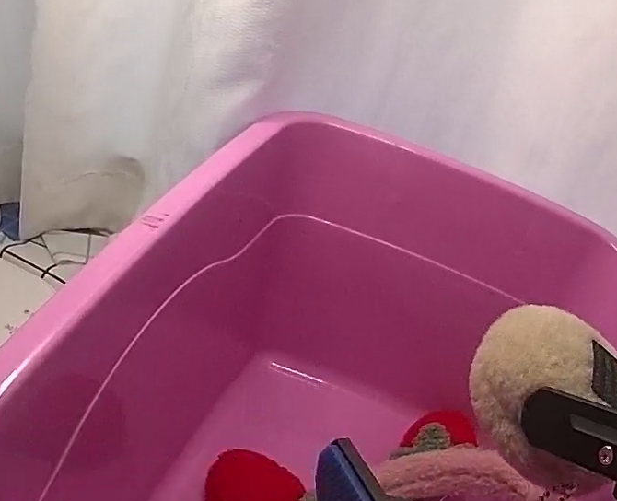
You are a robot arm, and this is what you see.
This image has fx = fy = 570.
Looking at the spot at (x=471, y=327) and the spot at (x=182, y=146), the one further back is the spot at (x=471, y=327).
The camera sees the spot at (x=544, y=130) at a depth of 0.331m.
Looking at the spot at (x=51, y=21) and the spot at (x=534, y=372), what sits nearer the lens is the spot at (x=534, y=372).
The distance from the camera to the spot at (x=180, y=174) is 0.320m.
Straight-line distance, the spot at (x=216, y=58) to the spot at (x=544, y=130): 0.205m.
